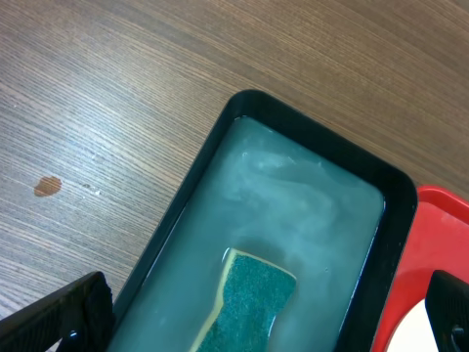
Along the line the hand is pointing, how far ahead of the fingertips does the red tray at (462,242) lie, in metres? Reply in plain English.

Measured along the approach axis, the fingertips are short of the red tray at (462,242) by 0.192 metres.

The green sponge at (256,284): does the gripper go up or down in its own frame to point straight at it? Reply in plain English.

For pointing at the green sponge at (256,284), the required vertical shift in the gripper frame is down.

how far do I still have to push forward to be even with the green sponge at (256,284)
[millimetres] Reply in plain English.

The remaining forward travel before the fingers are even with the green sponge at (256,284) is 111 millimetres.

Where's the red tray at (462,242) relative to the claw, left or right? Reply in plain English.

In the photo, the red tray at (462,242) is found to the right of the gripper.

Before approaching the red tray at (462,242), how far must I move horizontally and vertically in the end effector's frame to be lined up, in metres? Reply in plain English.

The sideways and vertical offset from the gripper's axis to the red tray at (462,242) is 0.201 metres right and 0.133 metres down.

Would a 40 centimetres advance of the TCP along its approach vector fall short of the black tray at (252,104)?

No.

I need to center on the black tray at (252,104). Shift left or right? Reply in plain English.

Relative to my fingers, the black tray at (252,104) is on my left.

